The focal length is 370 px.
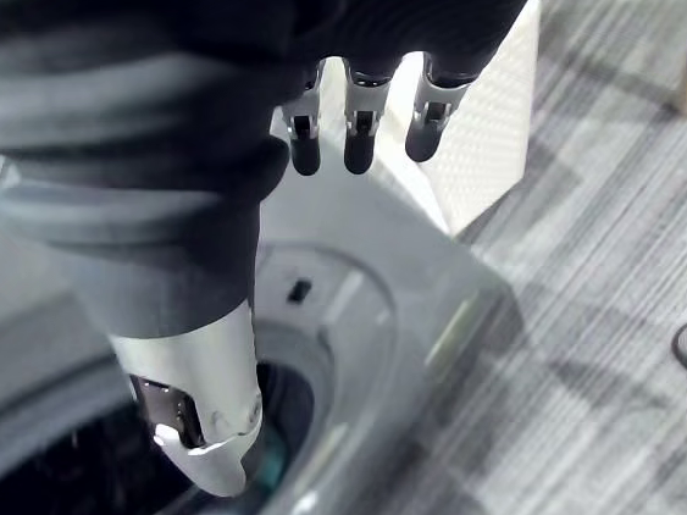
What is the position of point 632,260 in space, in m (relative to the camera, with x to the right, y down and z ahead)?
(0.374, 0.004, 0.496)

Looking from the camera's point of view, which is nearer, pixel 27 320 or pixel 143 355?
pixel 143 355

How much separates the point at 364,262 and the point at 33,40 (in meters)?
0.251

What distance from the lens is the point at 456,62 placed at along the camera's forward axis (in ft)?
0.254

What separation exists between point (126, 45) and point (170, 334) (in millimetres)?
47

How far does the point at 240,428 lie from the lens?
0.084 metres

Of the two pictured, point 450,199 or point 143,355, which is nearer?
point 143,355

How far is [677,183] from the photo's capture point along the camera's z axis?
48.9 centimetres

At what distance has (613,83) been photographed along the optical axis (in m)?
0.550

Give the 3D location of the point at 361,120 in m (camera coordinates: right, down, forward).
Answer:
(0.007, -0.052, 0.142)

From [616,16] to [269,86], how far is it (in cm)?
74.2

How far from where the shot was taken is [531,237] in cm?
56.2

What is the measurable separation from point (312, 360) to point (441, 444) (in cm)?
39.5

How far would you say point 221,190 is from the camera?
5.6 cm

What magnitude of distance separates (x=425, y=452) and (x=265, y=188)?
0.616 metres

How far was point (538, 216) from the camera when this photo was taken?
1.846ft

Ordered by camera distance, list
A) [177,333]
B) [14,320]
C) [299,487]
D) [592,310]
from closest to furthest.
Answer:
1. [177,333]
2. [14,320]
3. [299,487]
4. [592,310]

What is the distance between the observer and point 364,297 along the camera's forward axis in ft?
0.960

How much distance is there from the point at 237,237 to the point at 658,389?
22.95 inches

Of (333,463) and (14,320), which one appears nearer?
(14,320)

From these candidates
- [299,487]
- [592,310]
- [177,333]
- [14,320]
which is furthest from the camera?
[592,310]

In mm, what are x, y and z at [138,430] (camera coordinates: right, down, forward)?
(-98, 82, 171)

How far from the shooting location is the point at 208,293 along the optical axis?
6.6cm
